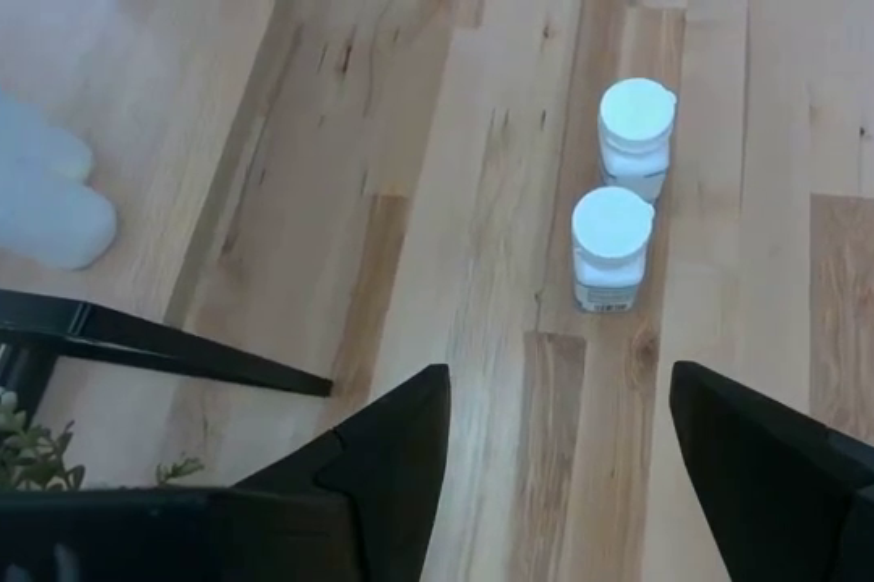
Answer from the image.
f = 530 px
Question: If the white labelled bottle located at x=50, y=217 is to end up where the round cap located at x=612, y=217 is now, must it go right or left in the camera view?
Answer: right

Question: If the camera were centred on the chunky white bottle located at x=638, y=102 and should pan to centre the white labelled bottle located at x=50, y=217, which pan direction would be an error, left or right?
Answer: right

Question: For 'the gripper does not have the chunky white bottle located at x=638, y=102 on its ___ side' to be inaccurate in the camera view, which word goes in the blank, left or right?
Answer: right

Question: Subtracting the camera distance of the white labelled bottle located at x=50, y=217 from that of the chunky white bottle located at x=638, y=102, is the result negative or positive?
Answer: positive

